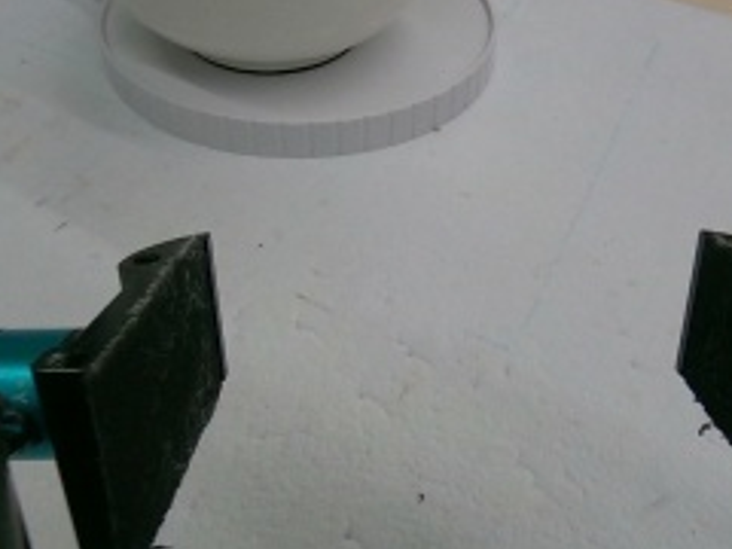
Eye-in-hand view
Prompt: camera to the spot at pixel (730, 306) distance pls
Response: Roughly 9.5 cm.

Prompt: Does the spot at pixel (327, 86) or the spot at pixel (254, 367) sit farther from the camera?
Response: The spot at pixel (327, 86) lies farther out.

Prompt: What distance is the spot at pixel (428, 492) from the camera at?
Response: 15.8 cm or so.

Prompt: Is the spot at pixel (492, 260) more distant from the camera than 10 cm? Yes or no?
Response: yes

